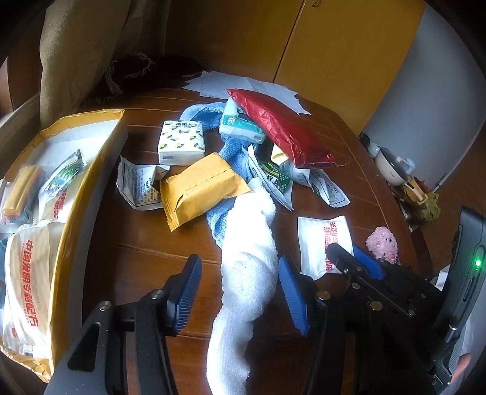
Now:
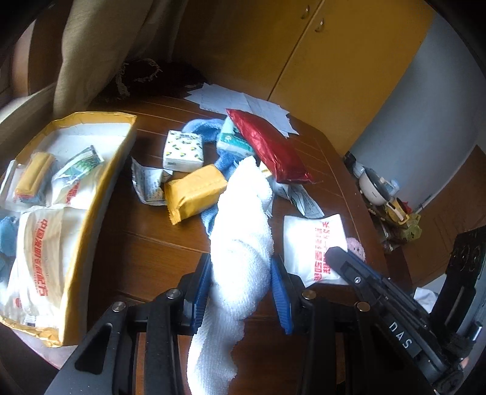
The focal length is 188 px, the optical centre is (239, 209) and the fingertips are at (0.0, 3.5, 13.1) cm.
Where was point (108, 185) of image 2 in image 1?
[92, 191]
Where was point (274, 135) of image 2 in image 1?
[286, 113]
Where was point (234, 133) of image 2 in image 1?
[238, 115]
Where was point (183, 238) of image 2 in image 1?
[186, 246]
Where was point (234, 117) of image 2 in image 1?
[237, 97]
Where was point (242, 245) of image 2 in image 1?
[249, 256]
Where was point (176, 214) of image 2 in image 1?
[175, 218]
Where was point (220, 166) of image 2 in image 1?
[226, 154]
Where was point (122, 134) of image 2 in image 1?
[109, 132]
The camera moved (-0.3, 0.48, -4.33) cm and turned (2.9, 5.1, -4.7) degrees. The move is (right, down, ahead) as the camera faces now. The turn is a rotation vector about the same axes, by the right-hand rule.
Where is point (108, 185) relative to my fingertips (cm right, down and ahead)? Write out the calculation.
Same point in image 1: (92, 191)
Lens distortion: too large to triangulate
Depth ≈ 16.1 cm
Right of the camera ≈ -13.9 cm
Down from the camera ≈ -2.6 cm
From the fingertips = (right, down, depth) - fingertips = (-13.9, -2.6, 16.1) - (0.0, 3.5, 13.1) = (-13.9, -6.1, 3.0) cm
Is that point where the fingertips would close? no
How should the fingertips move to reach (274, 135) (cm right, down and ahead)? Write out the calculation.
Same point in image 1: (286, 113)
Lens distortion: too large to triangulate
Depth ≈ 26.2 cm
Right of the camera ≈ 5.2 cm
Down from the camera ≈ -11.2 cm
From the fingertips = (right, down, depth) - fingertips = (5.2, -11.2, 26.2) - (0.0, 3.5, 13.1) = (5.2, -14.7, 13.1) cm
Is that point where the fingertips would close? no
